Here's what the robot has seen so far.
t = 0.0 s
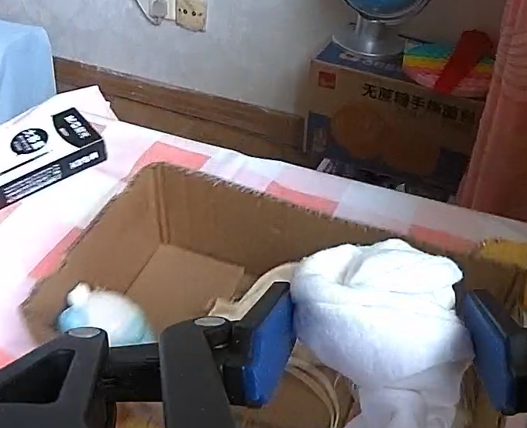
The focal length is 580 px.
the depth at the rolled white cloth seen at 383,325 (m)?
0.125
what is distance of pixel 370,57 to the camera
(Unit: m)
1.042
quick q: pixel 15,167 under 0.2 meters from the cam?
No
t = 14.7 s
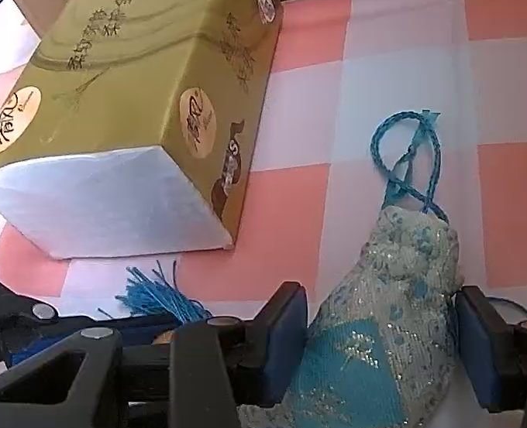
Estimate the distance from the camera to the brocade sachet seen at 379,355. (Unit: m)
0.126
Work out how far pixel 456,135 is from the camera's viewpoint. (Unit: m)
0.199
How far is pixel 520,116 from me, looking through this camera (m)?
0.192
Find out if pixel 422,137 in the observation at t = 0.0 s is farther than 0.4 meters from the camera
Yes
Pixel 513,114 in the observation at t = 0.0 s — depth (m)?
0.734
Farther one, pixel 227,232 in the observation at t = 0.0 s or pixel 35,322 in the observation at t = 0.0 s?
pixel 227,232 in the observation at t = 0.0 s
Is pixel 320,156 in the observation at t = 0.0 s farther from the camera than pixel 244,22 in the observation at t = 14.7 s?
Yes
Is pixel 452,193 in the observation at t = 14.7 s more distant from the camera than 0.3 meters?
No
